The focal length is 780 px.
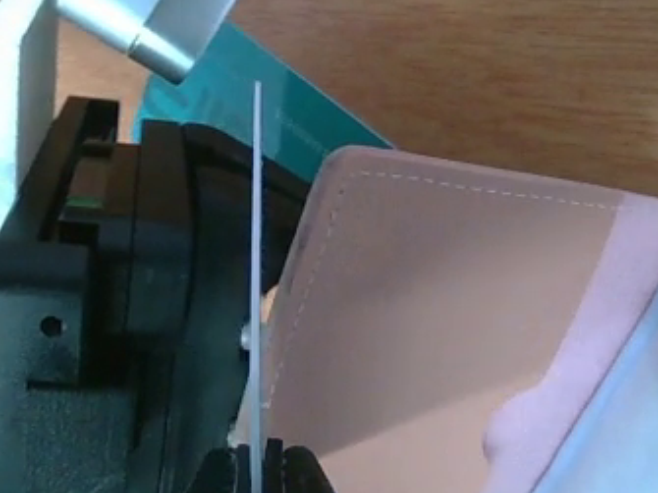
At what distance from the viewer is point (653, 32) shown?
14.9 cm

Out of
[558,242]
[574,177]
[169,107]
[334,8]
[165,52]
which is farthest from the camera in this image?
[169,107]

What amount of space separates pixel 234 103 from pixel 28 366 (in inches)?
4.89

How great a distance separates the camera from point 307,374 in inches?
4.97

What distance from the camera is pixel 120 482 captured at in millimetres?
115

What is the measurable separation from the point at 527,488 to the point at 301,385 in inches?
2.44

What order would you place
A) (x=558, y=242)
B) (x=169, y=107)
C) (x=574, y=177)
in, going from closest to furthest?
(x=558, y=242), (x=574, y=177), (x=169, y=107)

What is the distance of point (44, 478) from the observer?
0.110 meters

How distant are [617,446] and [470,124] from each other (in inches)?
2.86

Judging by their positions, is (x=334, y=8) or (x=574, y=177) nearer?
(x=574, y=177)

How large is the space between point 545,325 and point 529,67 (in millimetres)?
56

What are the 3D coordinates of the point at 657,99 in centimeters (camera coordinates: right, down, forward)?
(6.2, -2.8, 15.2)

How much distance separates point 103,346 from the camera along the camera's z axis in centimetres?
11.4

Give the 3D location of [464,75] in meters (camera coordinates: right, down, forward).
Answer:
(0.030, -0.038, 0.172)

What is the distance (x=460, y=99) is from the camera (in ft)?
0.572

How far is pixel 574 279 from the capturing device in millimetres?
140

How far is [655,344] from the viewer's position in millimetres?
145

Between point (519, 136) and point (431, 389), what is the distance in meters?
0.061

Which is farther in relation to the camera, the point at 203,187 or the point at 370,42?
the point at 370,42

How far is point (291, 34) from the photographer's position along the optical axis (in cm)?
19.6

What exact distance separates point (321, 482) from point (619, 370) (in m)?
0.088

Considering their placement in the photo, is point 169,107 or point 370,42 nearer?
point 370,42

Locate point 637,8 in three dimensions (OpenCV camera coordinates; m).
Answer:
(0.058, -0.045, 0.149)
